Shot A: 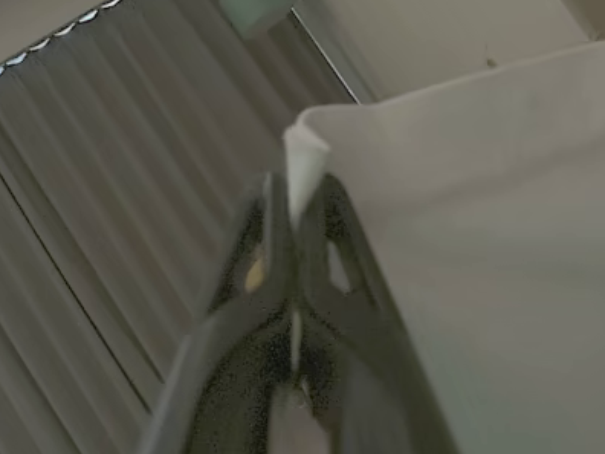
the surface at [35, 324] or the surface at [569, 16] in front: The surface at [569, 16]
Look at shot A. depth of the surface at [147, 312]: 3.35 m
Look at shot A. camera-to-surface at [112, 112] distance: 3.36 m
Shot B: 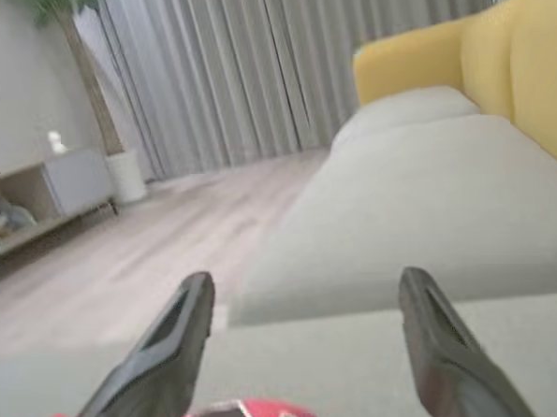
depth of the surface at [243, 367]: 0.37 m
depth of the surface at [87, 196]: 2.91 m
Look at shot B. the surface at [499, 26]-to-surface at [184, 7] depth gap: 2.22 m
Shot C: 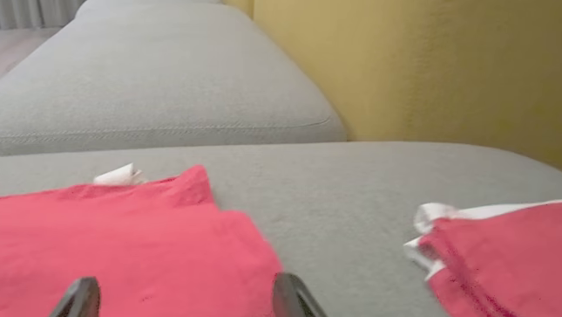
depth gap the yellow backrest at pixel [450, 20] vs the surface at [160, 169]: 0.20 m
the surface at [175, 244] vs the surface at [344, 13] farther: The surface at [344, 13]
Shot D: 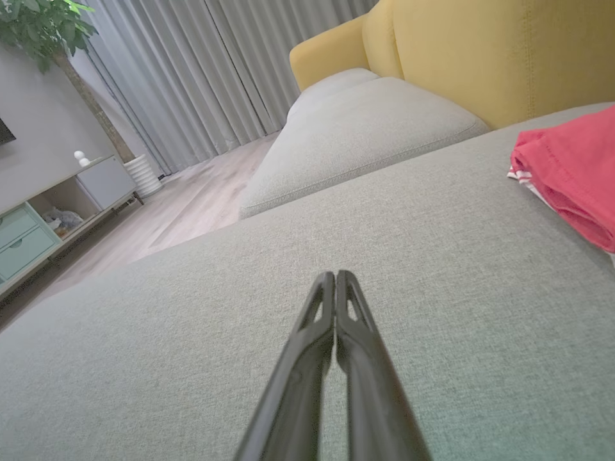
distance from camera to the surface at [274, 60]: 3.38 m
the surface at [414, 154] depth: 0.59 m
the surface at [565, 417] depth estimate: 0.12 m
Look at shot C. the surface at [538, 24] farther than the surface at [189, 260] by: 0.35 m
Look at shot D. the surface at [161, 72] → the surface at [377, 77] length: 2.74 m
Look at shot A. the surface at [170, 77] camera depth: 3.40 m
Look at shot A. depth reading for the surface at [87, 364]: 3.31 m
